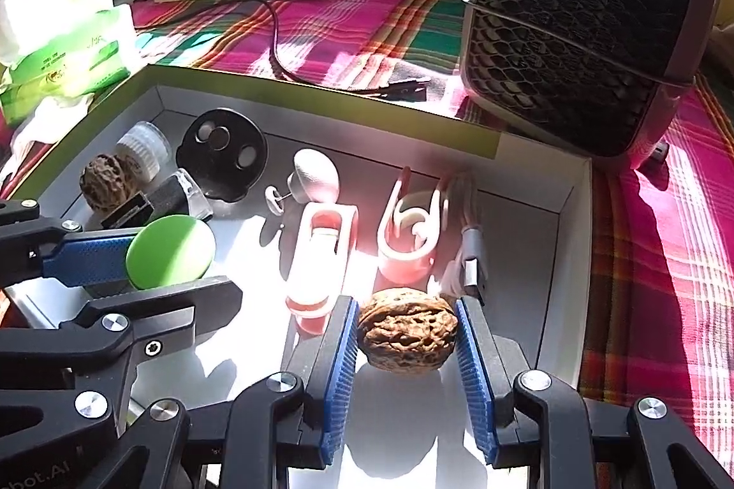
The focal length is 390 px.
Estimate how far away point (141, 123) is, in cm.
16.2
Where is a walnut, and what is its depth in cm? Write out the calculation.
Position in the image: (407, 328)
Edge pixels: (400, 372), (413, 289)
Size in pixels = √((413 − 400)² + (372 − 289)²) = 84 px
Real size ≈ 2.5 cm
Depth = focal length × real size ÷ size in pixels = 390 × 2.5 ÷ 84 = 11.6 cm
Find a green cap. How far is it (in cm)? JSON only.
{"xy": [173, 251], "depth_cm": 11.1}
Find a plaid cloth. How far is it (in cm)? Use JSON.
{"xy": [711, 305], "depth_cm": 13.8}
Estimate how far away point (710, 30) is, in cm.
11.5
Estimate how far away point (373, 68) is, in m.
0.244
